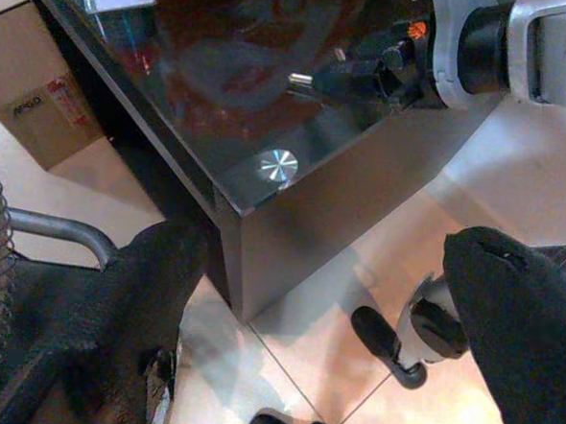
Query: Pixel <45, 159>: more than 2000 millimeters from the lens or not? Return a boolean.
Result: False
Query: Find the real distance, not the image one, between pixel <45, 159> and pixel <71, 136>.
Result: 71 millimeters
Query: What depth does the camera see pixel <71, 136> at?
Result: 813 millimeters
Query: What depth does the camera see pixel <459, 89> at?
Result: 228 millimeters
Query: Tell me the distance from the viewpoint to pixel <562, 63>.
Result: 177 millimeters
